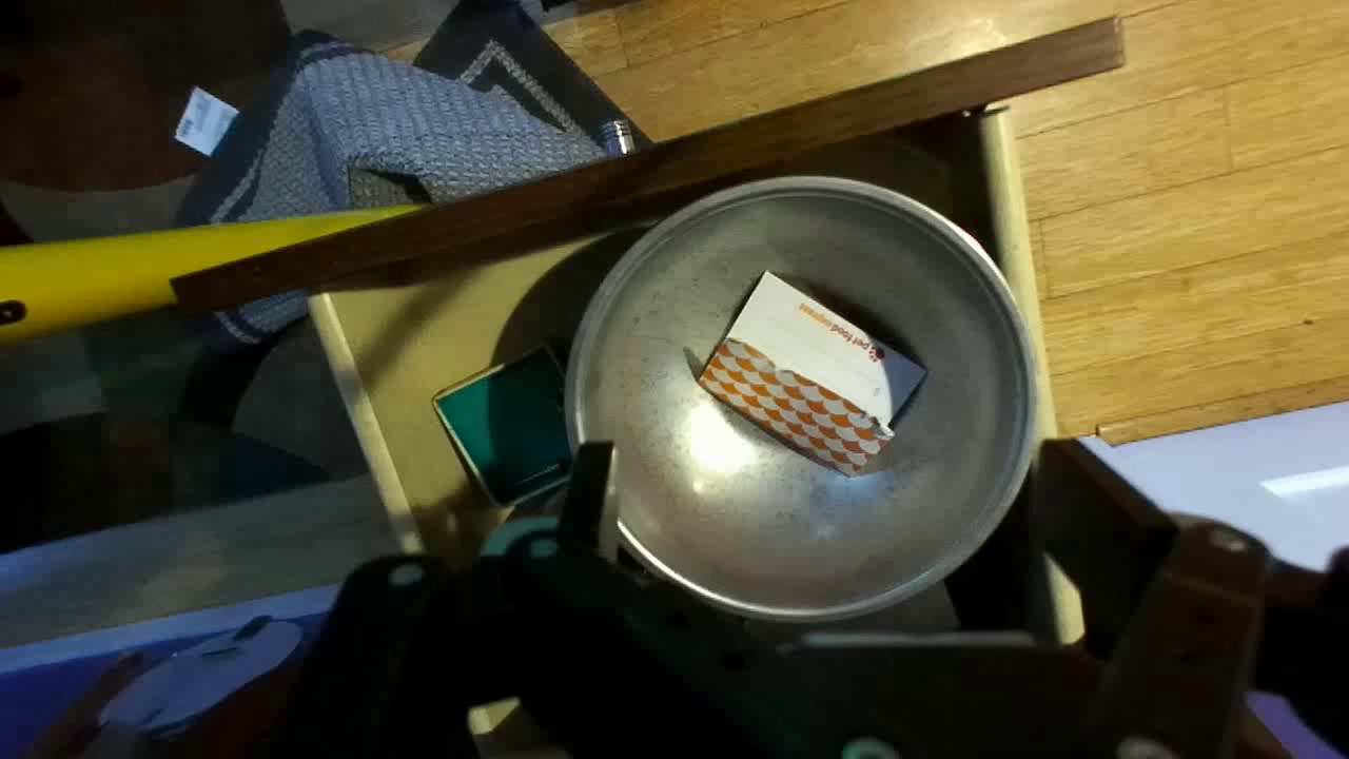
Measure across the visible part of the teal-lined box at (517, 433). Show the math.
Physical size: about 7.2 cm
Edge pixels: (490, 371), (543, 492)
Size in pixels = sqrt((543 - 490)^2 + (492 - 371)^2) = 132 px
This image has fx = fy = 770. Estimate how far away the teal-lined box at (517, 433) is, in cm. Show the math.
Distance = focal length * physical size / size in pixels = 770 * 7.2 / 132 = 42.0 cm
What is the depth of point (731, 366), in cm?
37.3
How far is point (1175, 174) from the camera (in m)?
1.239
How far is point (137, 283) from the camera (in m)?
0.654
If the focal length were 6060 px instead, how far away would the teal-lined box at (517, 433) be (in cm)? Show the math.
Distance = focal length * physical size / size in pixels = 6060 * 7.2 / 132 = 330.5 cm
